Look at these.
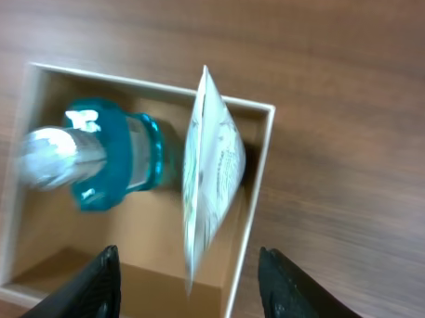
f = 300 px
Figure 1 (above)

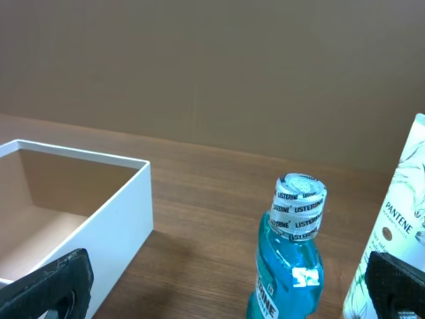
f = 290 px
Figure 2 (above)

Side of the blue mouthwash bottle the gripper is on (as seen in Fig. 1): right
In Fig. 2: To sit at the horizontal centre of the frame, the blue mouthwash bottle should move left.
